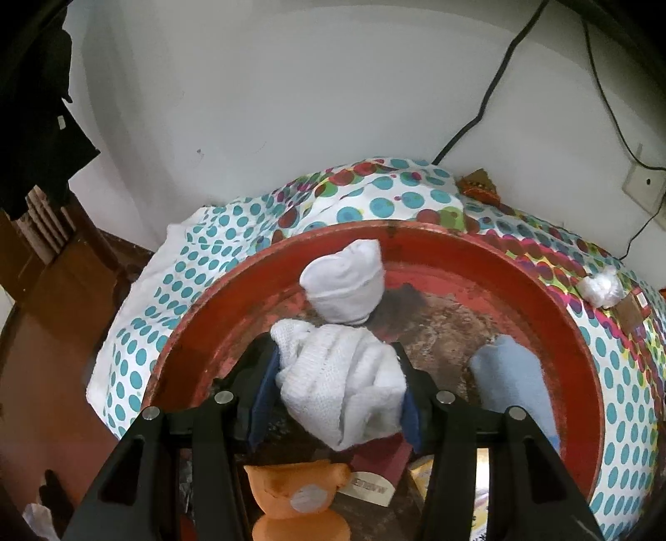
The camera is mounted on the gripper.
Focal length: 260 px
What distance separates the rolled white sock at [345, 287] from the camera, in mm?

Roughly 158 millimeters from the viewpoint.

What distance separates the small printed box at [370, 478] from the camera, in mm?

Roughly 101 millimeters from the viewpoint.

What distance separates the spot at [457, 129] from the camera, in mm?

Roughly 252 millimeters from the viewpoint.

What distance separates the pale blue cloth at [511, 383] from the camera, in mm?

Roughly 112 millimeters from the viewpoint.

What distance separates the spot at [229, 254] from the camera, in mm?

Roughly 421 millimeters from the viewpoint.

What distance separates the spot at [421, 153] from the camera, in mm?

Roughly 300 millimeters from the viewpoint.

